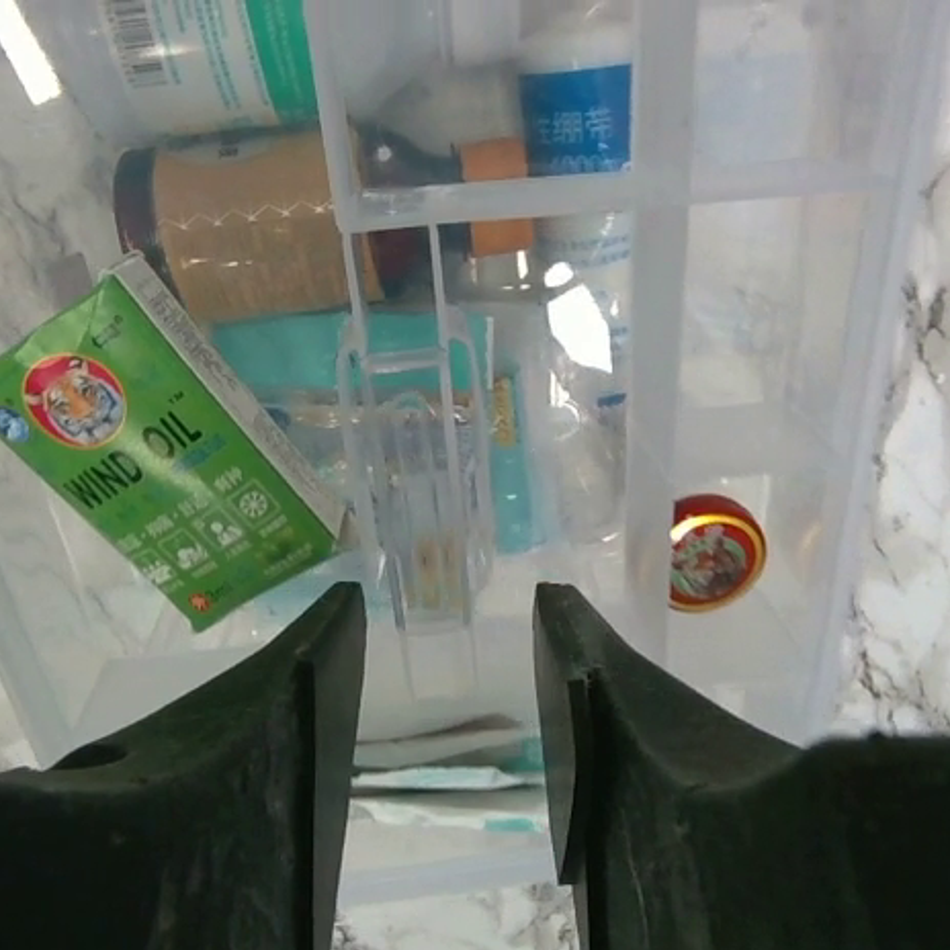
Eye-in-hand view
[request] If the green-labelled packet located at (117, 400) is going to bump into the lid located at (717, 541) by moving sideways, it has to move which way in the picture, right or left?
[reply] right
[request] If I poke the right side of the green-labelled packet located at (117, 400), as seen in the image, does it move closer to the lid?
[reply] no
